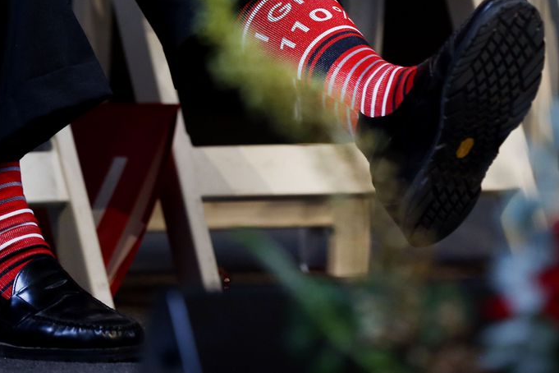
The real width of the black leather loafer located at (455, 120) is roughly 0.11 m.
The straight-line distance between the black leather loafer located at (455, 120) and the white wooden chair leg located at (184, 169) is 0.71 m.
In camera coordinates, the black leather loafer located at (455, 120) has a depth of 1.47 m.
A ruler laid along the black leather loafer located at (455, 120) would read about 0.26 m.
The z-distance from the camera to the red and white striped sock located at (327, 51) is 1.62 m.
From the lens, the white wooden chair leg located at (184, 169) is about 2.11 m away.
